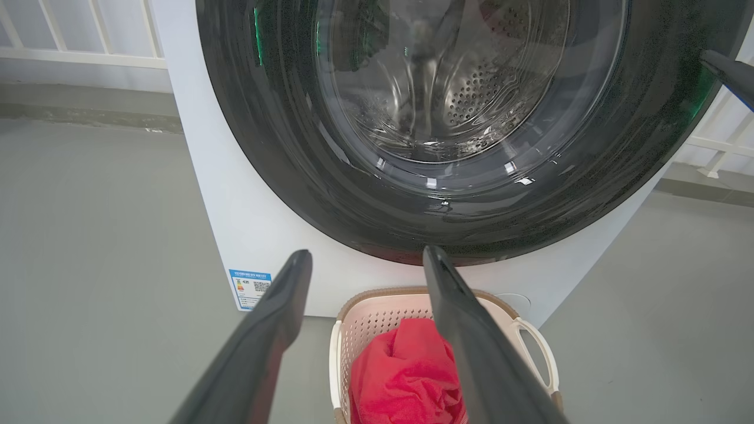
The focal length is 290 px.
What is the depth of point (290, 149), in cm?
28.7
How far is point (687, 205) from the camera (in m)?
1.030
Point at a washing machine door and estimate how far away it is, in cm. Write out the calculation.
Pixel: (282, 147)
Edges: (233, 133), (690, 133)
Size in the image = 690 - 233 = 457 px
Physical size ≈ 43.8 cm
Distance from the camera = focal length * physical size / size in the image = 290 * 43.8 / 457 = 27.8 cm
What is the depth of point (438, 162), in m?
0.355
